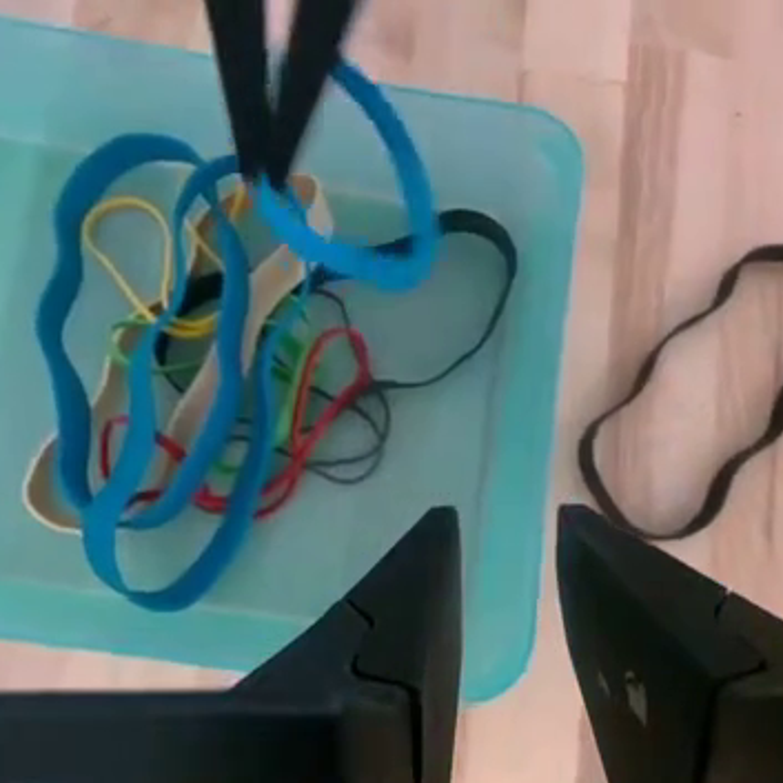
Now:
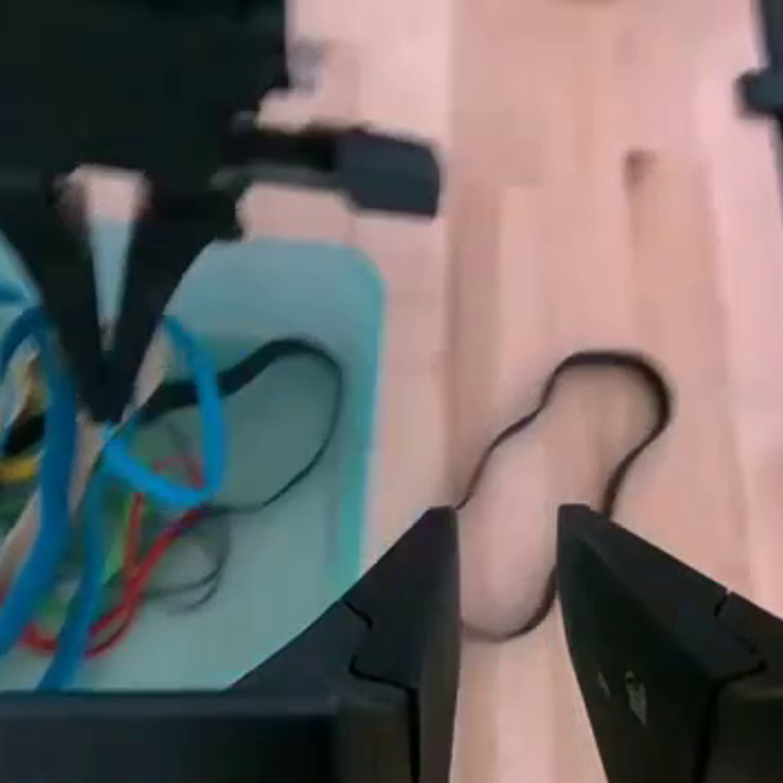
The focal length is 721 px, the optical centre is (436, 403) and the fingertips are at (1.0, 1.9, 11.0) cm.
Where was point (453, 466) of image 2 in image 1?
[620, 360]
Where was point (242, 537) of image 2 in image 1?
[404, 415]
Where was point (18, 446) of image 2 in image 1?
[191, 305]
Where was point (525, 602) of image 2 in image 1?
[688, 502]
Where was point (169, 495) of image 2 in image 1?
[334, 368]
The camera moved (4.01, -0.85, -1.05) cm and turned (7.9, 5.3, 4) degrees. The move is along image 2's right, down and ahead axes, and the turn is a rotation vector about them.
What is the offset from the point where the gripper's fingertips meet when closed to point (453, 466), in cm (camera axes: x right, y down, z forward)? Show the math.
Match in image 1: (620, 360)
Lens distortion: small
Corrected for the turn = (620, 360) rotated by (-7.9, -5.3, -4) degrees = (550, 449)
Disparity in x = 550 - 453 = 97 px
Pixels from centre = 550 - 436 = 114 px
Depth = (focal length * move right - pixels from centre * move ahead) / disparity = (721 * 4.01 - 114 * (-1.05)) / 97 = (2891.21 - (-119.7)) / 97 = 3010.91 / 97 = 31.0 cm
Right of the camera = (x - centre x) * depth / focal length = (453 - 436) * 31.0 / 721 = 0.7 cm
Down from the camera = (y - centre y) * depth / focal length = (466 - 403) * 31.0 / 721 = 2.7 cm
From the fingertips = (right, down, depth) - fingertips = (0.7, 2.7, 31.0) - (1.0, 1.9, 11.0) = (-0.3, 0.8, 20.0) cm
If I closed now, would that point be between the fingertips? no
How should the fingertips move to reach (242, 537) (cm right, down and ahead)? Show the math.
Match in image 1: (404, 415)
Lens distortion: small
Corrected for the turn = (404, 415) rotated by (-7.9, -5.3, -4) degrees = (340, 520)
Disparity in x = 340 - 242 = 98 px
Pixels from centre = 340 - 436 = -96 px
Depth = (focal length * move right - pixels from centre * move ahead) / disparity = (721 * 4.01 - (-96) * (-1.05)) / 98 = (2891.21 - 100.8) / 98 = 2790.41 / 98 = 28.5 cm
Right of the camera = (x - centre x) * depth / focal length = (242 - 436) * 28.5 / 721 = -7.7 cm
Down from the camera = (y - centre y) * depth / focal length = (537 - 403) * 28.5 / 721 = 5.3 cm
From the fingertips = (right, down, depth) - fingertips = (-7.7, 5.3, 28.5) - (1.0, 1.9, 11.0) = (-8.7, 3.4, 17.5) cm
If I closed now, would that point be between the fingertips? no
